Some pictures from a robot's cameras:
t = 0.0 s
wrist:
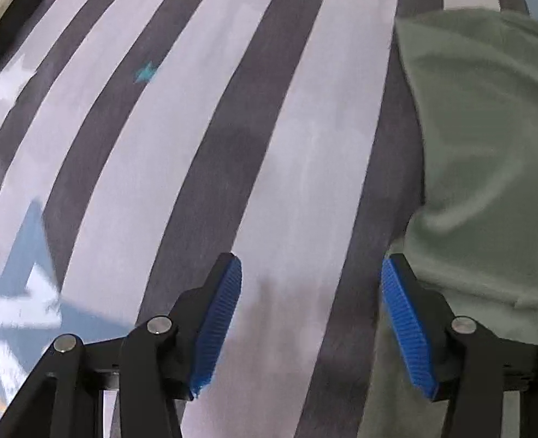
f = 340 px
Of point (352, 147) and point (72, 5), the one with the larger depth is point (72, 5).
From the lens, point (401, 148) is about 179 mm away.
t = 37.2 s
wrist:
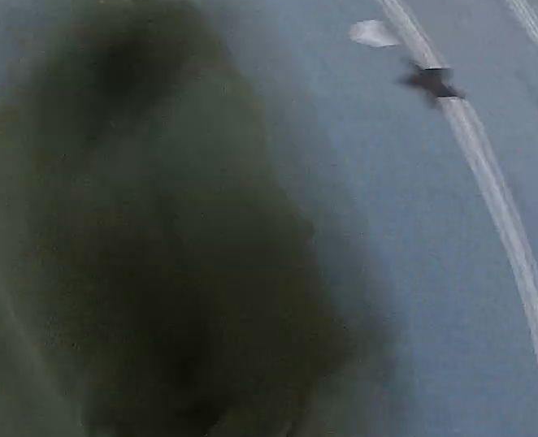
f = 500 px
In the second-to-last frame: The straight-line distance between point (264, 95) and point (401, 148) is 88 mm.
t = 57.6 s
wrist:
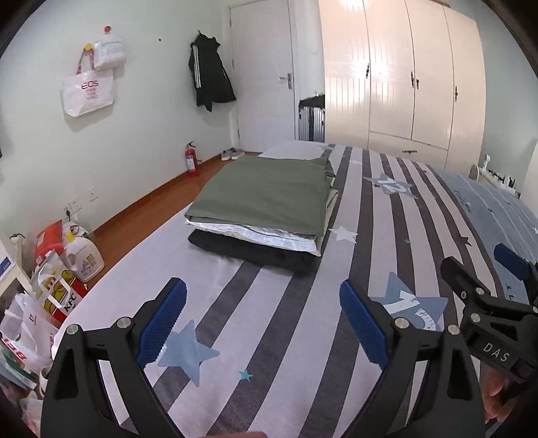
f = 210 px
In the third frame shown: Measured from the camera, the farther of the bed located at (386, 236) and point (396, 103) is point (396, 103).
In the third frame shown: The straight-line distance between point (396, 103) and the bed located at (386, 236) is 1391 mm.
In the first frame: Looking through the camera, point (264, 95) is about 194 mm away.
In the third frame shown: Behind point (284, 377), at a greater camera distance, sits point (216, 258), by 181 mm.
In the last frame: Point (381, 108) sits 1232 mm from the camera.
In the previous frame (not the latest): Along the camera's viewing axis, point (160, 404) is 109 mm out.
